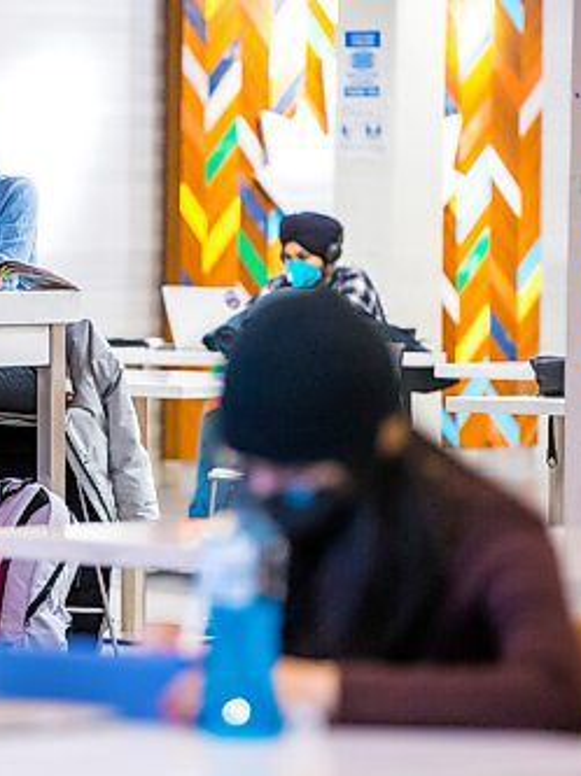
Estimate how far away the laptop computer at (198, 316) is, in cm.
1438.9
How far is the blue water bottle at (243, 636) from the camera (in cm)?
340.5
